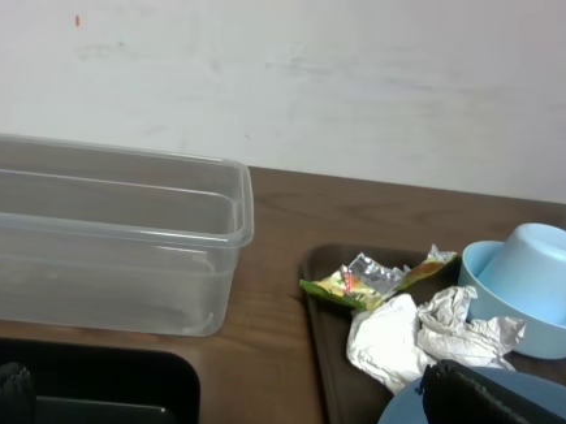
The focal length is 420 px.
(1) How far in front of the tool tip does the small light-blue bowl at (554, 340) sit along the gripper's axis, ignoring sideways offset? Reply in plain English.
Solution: Close to 7.2 inches.
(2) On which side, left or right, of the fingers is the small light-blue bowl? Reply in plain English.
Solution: Pretty sure it's right.
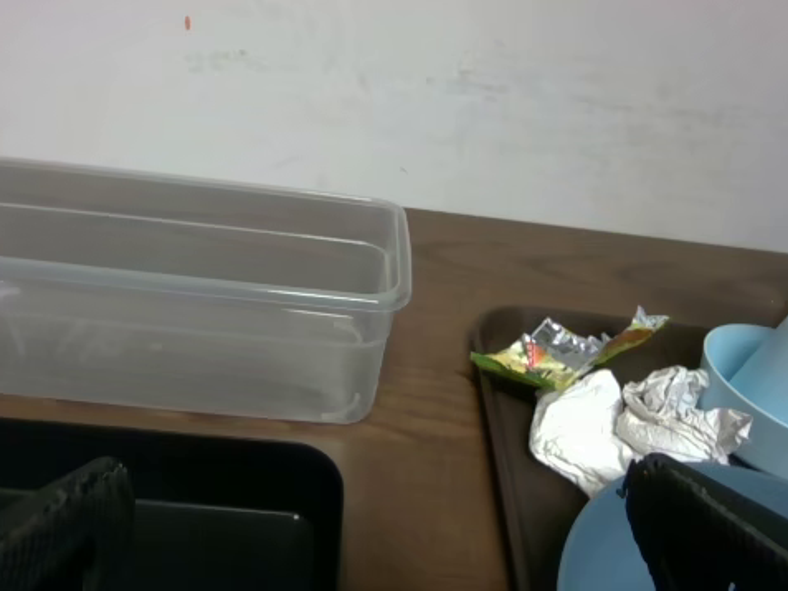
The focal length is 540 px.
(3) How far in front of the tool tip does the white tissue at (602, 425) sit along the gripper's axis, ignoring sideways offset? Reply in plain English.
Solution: Close to 7.0 inches.
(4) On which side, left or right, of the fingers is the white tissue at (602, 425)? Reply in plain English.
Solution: Pretty sure it's right.
